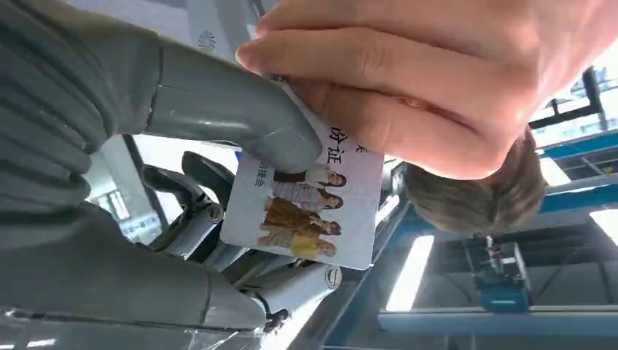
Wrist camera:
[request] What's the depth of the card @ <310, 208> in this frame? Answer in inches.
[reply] 4.6 inches
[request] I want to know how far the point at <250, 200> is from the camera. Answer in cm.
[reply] 11.7 centimeters
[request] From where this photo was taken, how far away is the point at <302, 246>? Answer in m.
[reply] 0.117 meters
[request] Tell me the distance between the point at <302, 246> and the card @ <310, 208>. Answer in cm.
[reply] 1.4 centimeters
